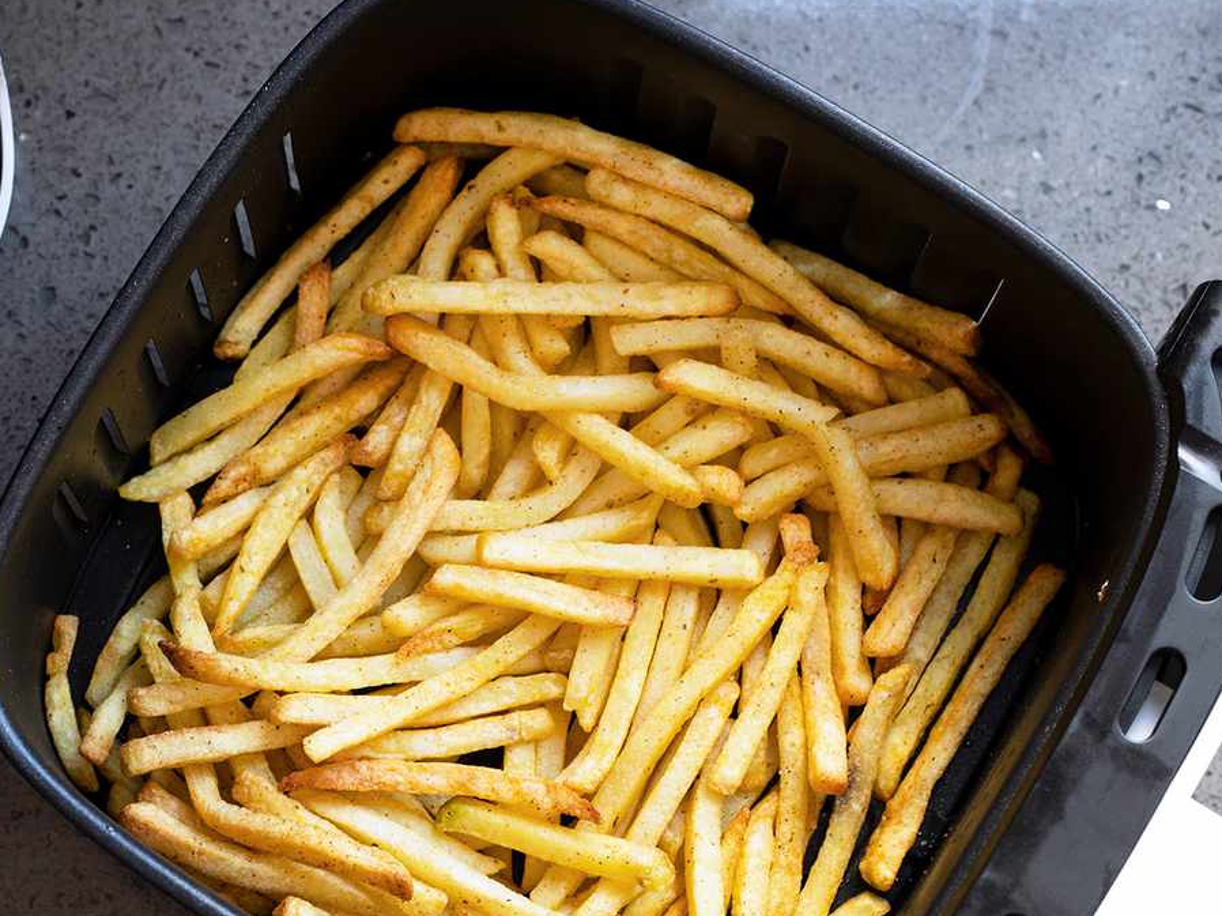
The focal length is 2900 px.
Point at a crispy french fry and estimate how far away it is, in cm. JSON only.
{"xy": [551, 300], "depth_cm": 70.0}
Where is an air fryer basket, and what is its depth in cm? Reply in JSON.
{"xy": [1037, 722], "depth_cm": 69.3}
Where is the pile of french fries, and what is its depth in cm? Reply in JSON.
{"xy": [559, 599], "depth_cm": 69.6}
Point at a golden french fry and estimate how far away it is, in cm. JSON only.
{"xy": [494, 893], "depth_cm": 68.9}
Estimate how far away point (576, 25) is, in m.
0.719
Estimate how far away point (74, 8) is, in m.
0.823
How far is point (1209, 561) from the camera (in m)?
0.683
